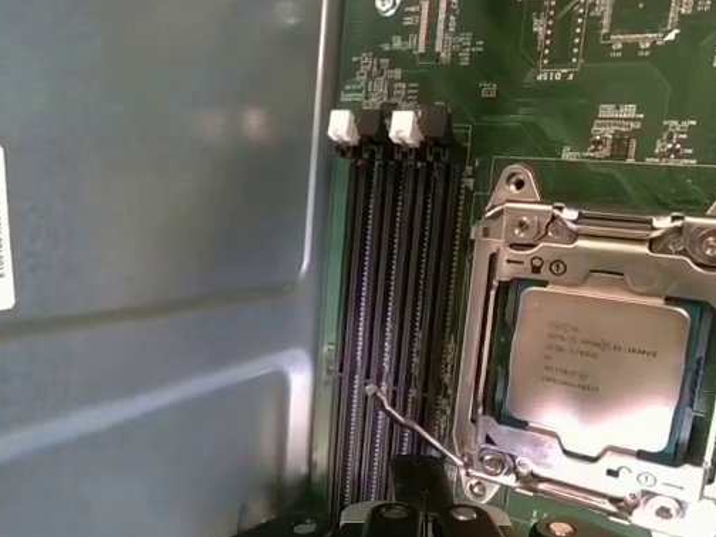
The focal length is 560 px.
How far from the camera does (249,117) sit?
0.157 metres

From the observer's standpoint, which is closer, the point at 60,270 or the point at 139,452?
the point at 60,270

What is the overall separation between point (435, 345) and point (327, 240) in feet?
0.165

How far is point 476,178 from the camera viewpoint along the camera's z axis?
165 mm

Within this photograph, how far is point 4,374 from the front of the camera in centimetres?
10.7

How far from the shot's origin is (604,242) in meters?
0.142

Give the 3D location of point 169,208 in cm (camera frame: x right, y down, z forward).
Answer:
(-4.5, -1.4, 13.6)

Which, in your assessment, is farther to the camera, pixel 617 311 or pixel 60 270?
pixel 617 311

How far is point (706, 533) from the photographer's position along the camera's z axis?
13.8 centimetres

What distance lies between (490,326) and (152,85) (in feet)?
0.350

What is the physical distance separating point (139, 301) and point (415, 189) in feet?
0.278

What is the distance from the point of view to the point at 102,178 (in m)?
0.120

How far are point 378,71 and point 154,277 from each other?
0.311 feet

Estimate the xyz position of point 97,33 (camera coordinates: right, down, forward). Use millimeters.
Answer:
(-52, -47, 116)

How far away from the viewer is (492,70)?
0.529 ft

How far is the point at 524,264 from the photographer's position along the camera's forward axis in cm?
15.1

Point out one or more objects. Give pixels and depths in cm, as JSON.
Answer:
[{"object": "green motherboard", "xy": [587, 95], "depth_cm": 14.9}, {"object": "cpu", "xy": [598, 368], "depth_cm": 14.3}]

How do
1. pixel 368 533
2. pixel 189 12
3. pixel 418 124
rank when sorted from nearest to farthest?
pixel 368 533, pixel 189 12, pixel 418 124
